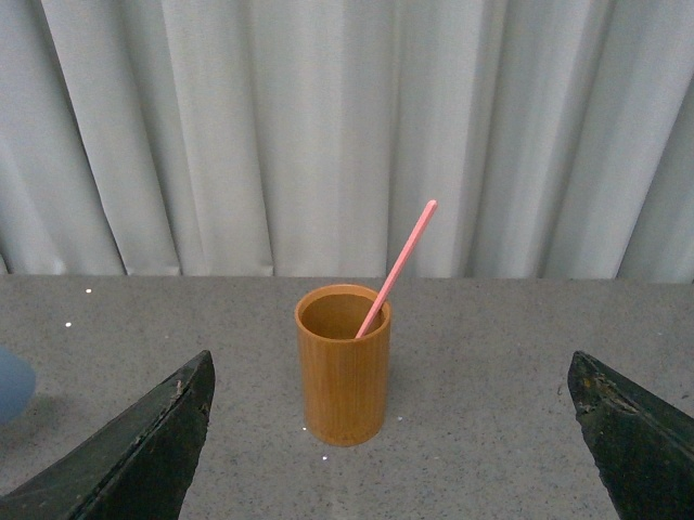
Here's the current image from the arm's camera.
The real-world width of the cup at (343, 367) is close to 7.5 centimetres.
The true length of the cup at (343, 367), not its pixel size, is 14.9 centimetres.
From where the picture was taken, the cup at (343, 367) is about 34.8 centimetres away.
